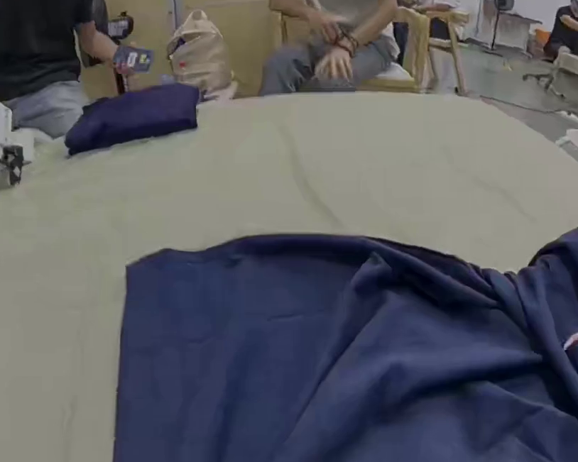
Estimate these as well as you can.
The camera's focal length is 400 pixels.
camera-to-point at (450,121) distance:
88.4 centimeters
viewer distance to the point at (231,321):
35.3 centimeters
the point at (144,424) range from camera:
27.4 centimeters
